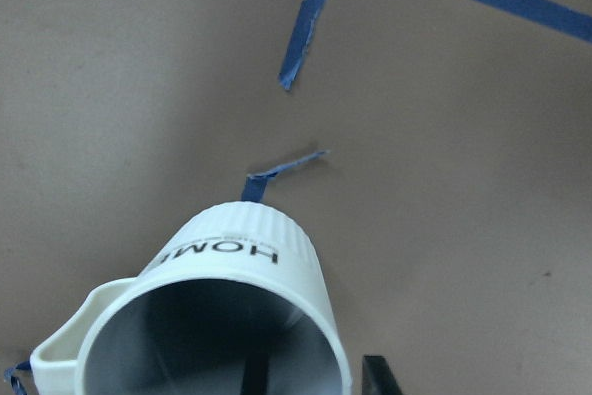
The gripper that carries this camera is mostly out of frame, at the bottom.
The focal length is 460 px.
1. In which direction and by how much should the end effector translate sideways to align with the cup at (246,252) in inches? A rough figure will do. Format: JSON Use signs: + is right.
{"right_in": -1}
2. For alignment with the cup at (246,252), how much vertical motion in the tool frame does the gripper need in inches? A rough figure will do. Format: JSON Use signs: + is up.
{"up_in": 2}
